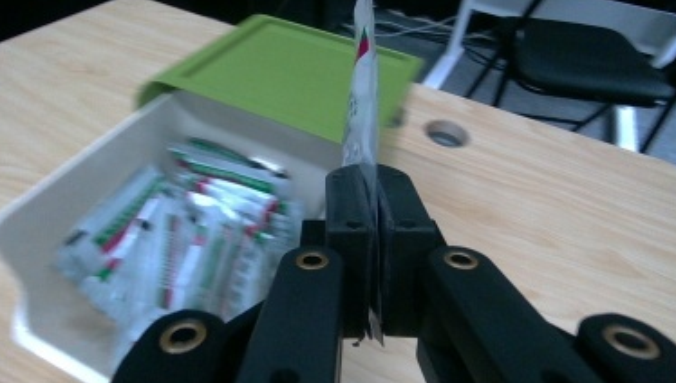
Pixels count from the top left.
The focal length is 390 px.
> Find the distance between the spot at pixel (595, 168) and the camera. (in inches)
The range from the camera to the spot at pixel (595, 168) is 16.6 in.
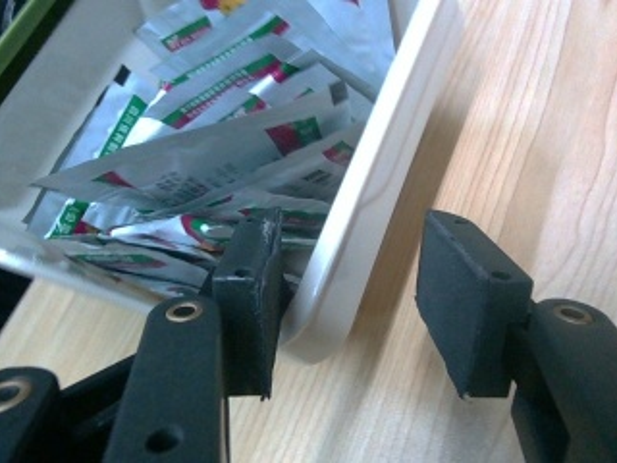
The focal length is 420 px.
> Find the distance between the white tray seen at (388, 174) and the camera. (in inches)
The range from the camera to the white tray seen at (388, 174) is 4.6 in.
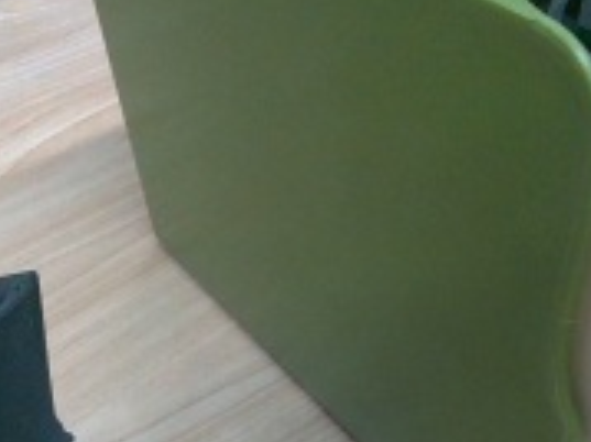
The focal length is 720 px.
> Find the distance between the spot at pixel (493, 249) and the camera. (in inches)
The range from the camera to the spot at pixel (493, 249) is 4.0 in.
